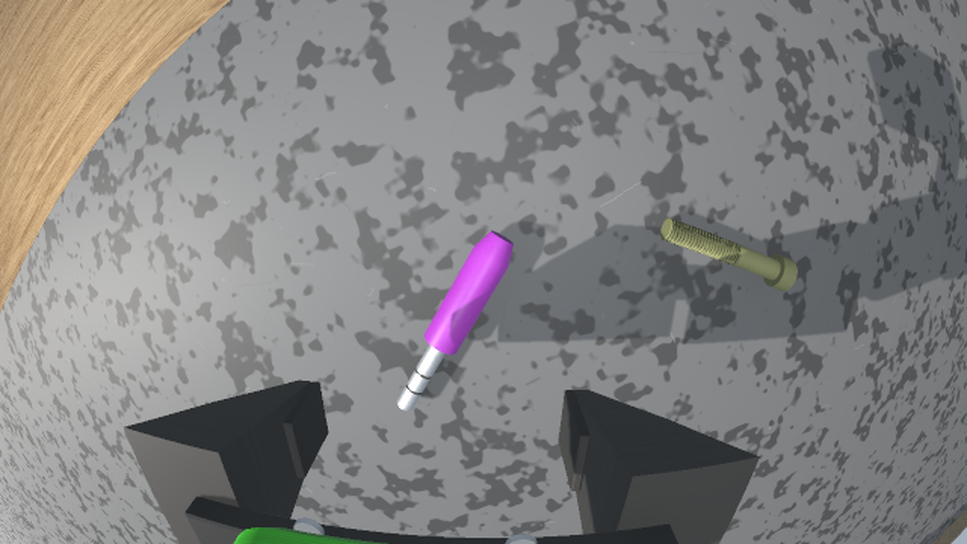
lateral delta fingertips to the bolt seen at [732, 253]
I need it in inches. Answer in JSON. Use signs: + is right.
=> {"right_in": 3.8}
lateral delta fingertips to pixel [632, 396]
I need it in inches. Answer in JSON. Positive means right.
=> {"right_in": 2.7}
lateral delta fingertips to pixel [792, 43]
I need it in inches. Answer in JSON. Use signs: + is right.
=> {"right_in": 5.1}
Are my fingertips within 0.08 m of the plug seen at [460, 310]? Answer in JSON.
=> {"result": true}
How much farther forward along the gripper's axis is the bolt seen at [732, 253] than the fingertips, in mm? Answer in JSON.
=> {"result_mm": 30}
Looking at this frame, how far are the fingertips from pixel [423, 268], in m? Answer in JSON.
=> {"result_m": 0.052}
